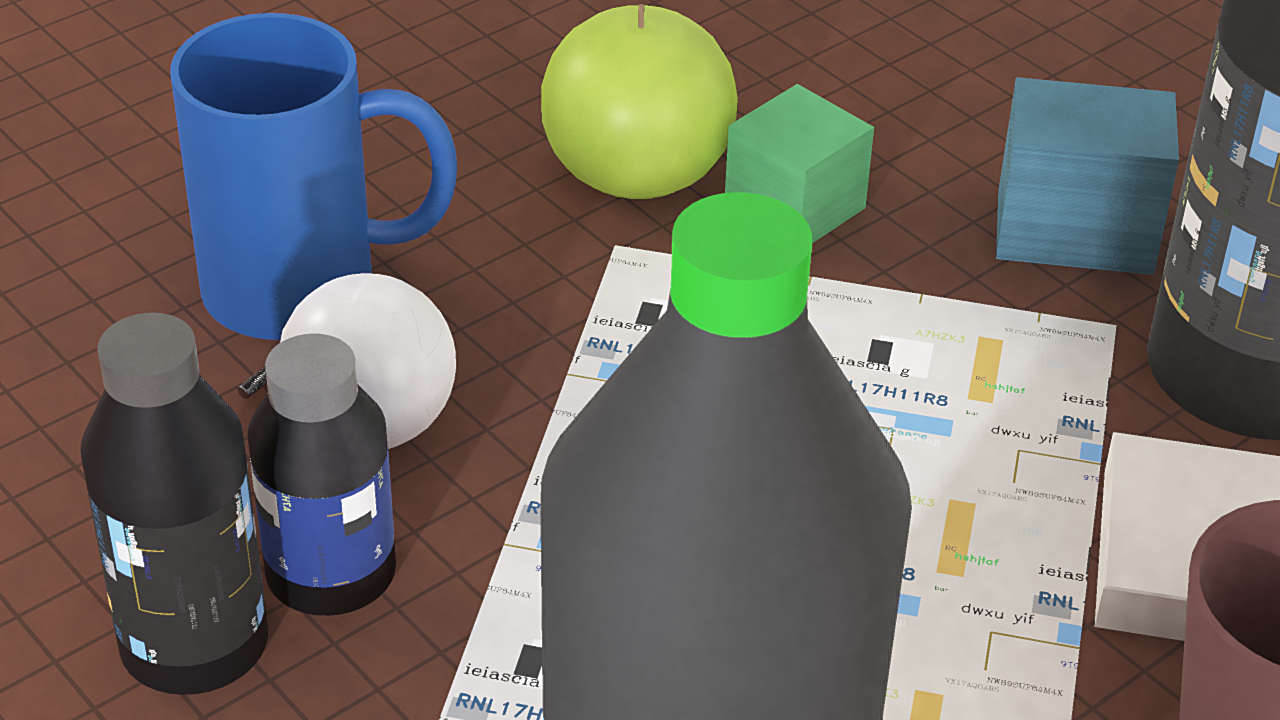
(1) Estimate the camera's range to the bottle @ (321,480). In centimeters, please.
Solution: 79.0
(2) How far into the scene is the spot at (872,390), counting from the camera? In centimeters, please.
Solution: 92.8
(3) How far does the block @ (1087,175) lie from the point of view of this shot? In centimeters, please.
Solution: 95.5
